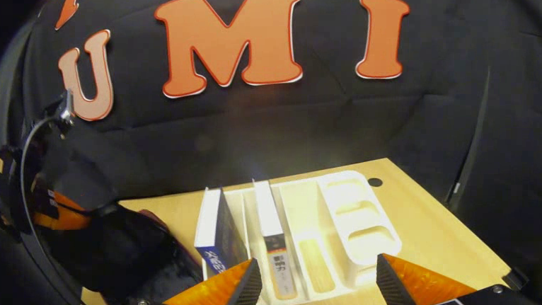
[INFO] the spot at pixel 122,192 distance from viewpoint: 0.74 meters.
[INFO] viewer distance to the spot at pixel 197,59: 0.48 meters.
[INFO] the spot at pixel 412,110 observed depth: 0.66 meters.
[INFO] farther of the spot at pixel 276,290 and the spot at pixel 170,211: The spot at pixel 170,211.
